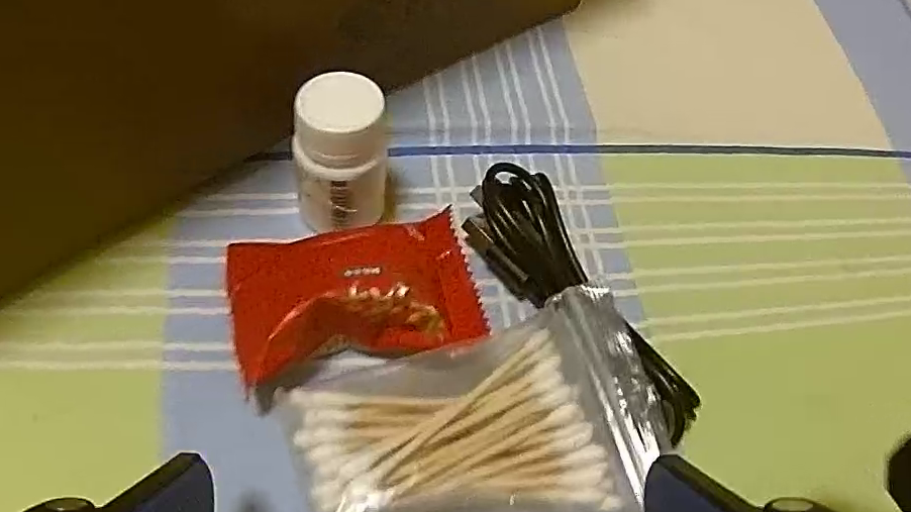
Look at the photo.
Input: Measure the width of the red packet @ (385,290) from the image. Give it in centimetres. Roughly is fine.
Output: 3
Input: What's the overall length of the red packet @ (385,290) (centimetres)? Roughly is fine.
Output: 7
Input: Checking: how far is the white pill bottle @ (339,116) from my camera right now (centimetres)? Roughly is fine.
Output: 20
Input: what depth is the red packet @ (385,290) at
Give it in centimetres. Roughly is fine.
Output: 19
